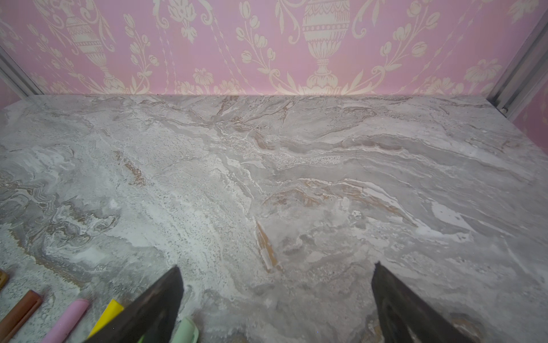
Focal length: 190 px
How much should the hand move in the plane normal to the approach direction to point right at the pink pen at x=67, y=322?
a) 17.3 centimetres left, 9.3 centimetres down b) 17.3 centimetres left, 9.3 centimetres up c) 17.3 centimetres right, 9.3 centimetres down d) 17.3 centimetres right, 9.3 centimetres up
a
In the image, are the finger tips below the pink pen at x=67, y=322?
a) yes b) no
b
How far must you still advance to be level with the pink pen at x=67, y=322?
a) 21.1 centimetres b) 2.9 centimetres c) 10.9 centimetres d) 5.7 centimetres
b
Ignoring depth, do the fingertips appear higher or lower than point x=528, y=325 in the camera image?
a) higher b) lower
a
